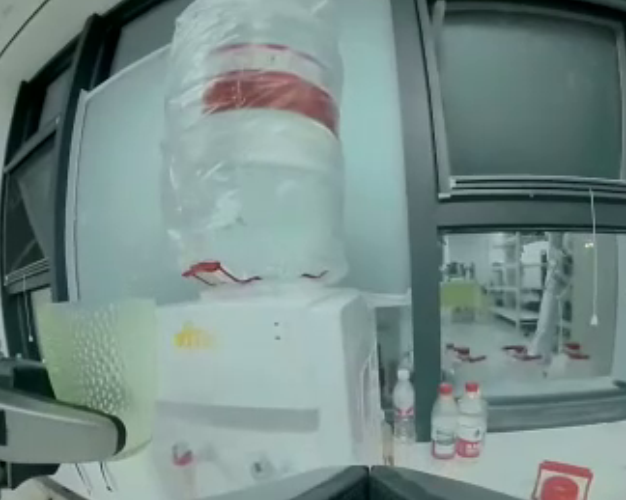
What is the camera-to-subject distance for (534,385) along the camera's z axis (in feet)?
2.743

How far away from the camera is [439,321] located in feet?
2.339

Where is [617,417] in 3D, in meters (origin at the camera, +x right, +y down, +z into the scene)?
(0.961, 0.485, 0.510)

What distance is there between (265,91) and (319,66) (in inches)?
3.87

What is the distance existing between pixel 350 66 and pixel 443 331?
3.048ft

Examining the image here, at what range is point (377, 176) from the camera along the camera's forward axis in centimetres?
90.0

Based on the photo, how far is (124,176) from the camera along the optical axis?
129.0 cm

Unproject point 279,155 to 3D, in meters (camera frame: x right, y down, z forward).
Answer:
(-0.040, -0.109, 0.346)

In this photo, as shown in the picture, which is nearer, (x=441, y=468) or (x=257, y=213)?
(x=257, y=213)

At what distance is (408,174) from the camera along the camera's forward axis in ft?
2.593

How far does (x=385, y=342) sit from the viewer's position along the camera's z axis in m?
0.894

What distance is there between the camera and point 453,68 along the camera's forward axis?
904mm

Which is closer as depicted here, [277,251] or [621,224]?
[277,251]

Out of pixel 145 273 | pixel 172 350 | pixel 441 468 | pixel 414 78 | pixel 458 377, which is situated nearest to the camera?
pixel 172 350

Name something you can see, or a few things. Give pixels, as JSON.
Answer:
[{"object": "water dispenser", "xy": [254, 365]}]

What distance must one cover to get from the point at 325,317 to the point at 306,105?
0.271 m

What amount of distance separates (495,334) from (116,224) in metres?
1.672

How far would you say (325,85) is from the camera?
404 millimetres
